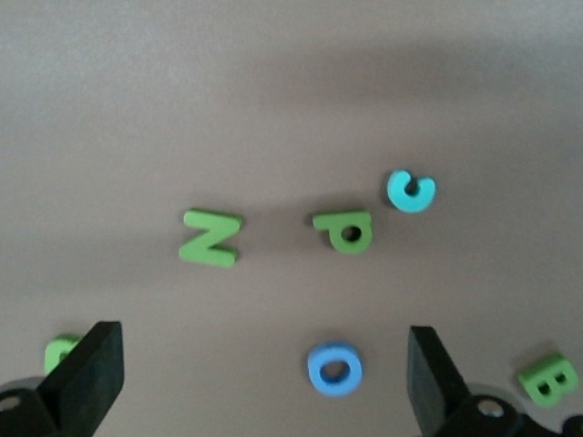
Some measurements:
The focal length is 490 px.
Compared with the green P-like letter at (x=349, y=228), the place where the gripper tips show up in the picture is lower.
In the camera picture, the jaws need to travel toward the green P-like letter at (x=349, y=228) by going up.
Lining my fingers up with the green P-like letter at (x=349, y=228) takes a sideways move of 4.1 centimeters right.
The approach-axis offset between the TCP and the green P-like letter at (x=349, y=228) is 11.7 centimeters.
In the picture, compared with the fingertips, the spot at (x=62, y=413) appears lower.
